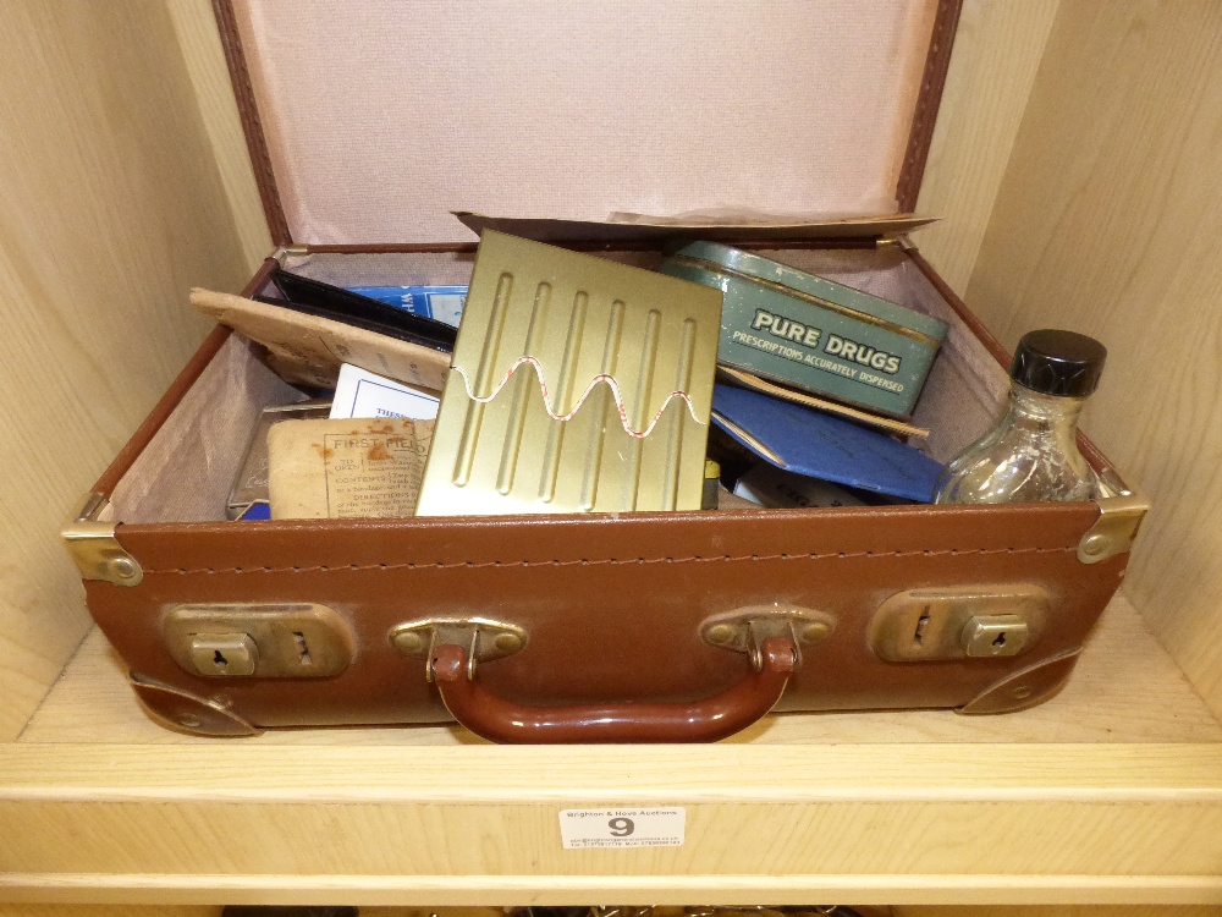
Check: the brass lock plate seen at <259, 640> nearer than 10 centimeters to camera? Answer in JSON.
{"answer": false}
Let me know the depth of the booklet with blue cover seen at <823, 444>. Answer in centimetres. Answer in JSON.
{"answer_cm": 41.0}
Which lies at the greater depth: the yellow object in case seen at <573, 389> or pixel <948, 240>? Answer in JSON.
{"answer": "pixel <948, 240>"}
